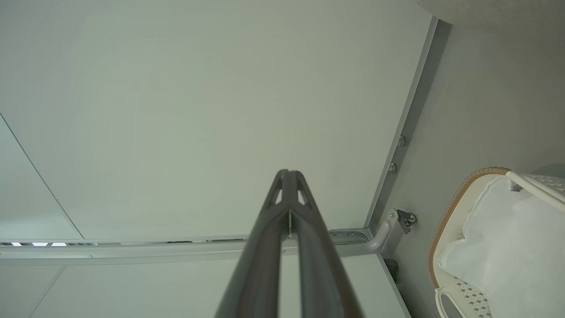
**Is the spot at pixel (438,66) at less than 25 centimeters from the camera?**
nope

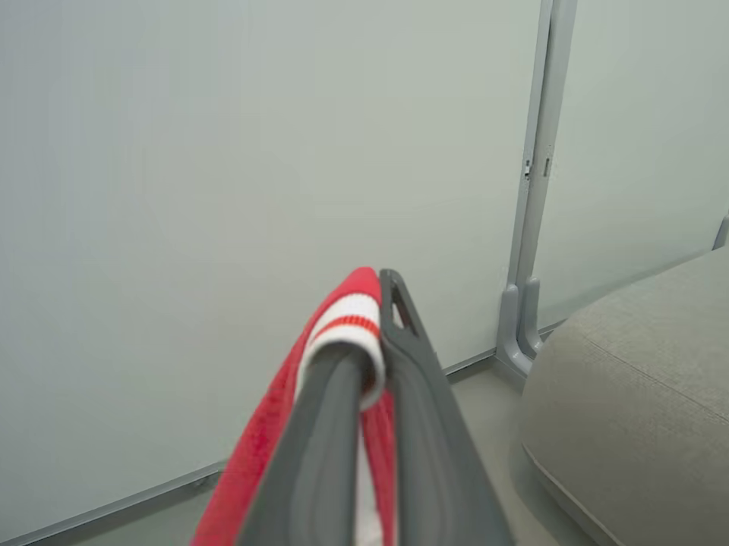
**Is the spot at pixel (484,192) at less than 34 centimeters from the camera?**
nope

